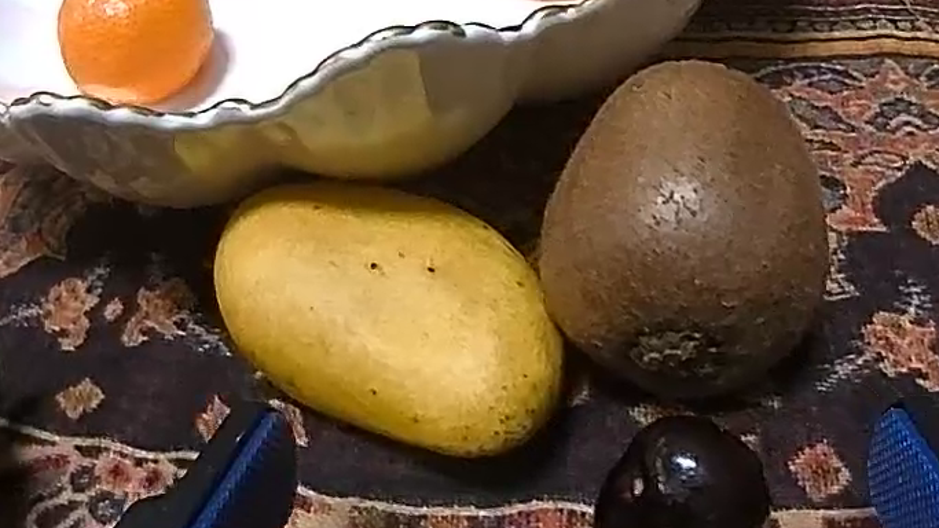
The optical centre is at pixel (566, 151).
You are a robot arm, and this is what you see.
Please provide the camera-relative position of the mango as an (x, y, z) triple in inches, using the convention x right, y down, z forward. [-1.3, 0.9, 5.7]
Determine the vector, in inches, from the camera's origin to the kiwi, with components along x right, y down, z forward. [0.7, 0.4, 5.3]
